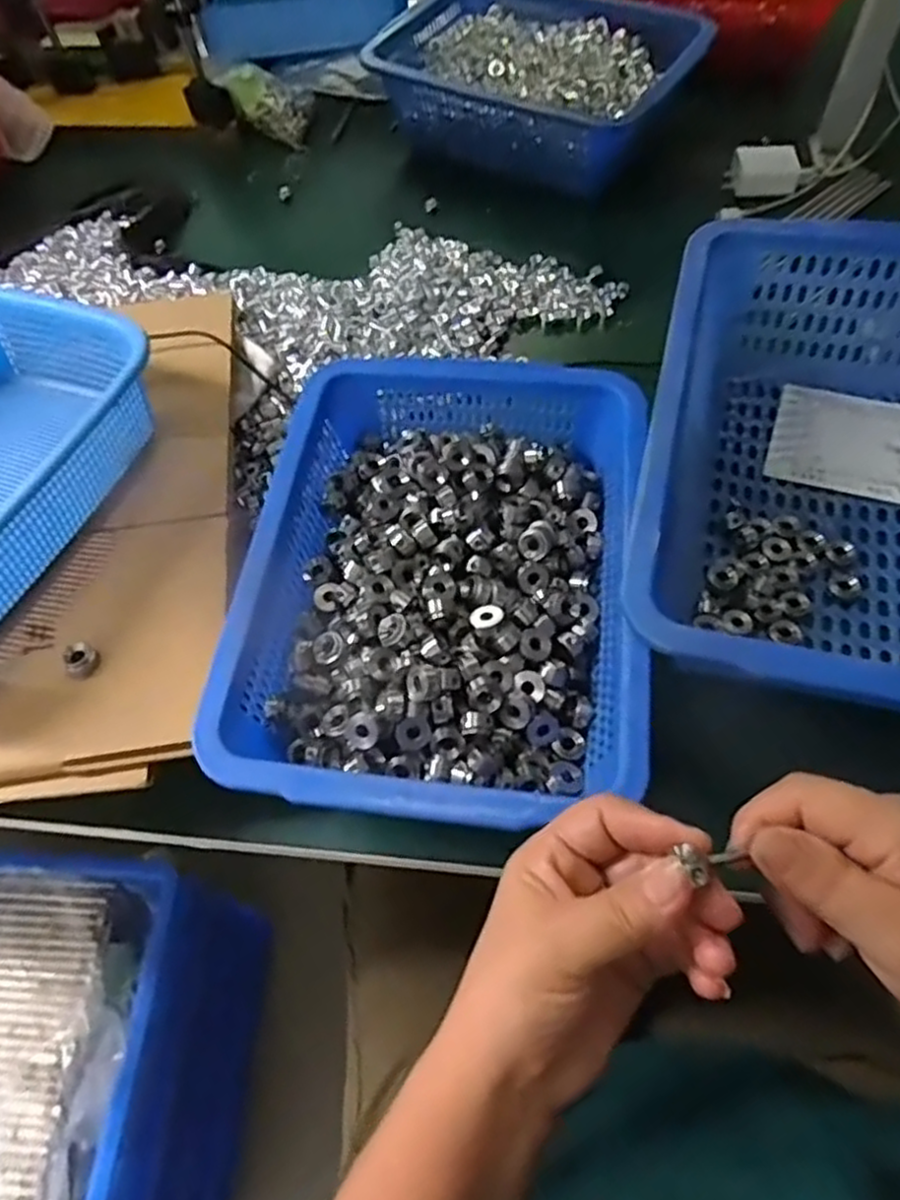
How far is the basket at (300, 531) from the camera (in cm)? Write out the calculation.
Edge pixels: (420, 361), (423, 821)
Physical size ≈ 29.1 cm
Size in pixels = √((423 - 420)² + (821 - 361)²) = 460 px
Focal length ≈ 720 px
Distance from the camera = focal length · physical size / size in pixels = 720 · 29.1 / 460 = 45.5 cm
